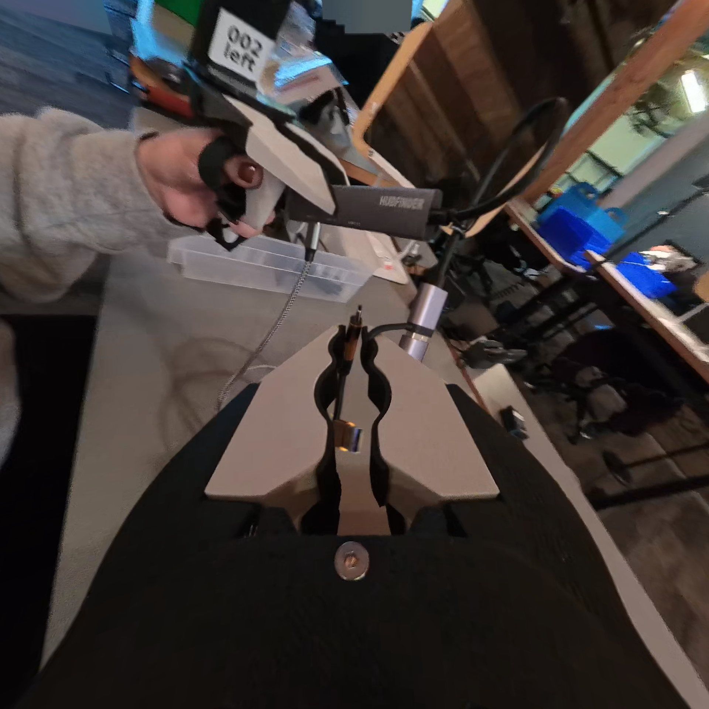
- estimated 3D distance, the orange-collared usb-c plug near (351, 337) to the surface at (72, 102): 2.471 metres
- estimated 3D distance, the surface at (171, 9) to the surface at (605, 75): 1.033 metres
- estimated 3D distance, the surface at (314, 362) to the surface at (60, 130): 0.301 metres
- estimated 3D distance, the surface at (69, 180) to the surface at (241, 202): 0.147 metres
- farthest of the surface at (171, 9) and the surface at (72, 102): the surface at (72, 102)
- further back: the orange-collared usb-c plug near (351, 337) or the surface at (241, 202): the surface at (241, 202)
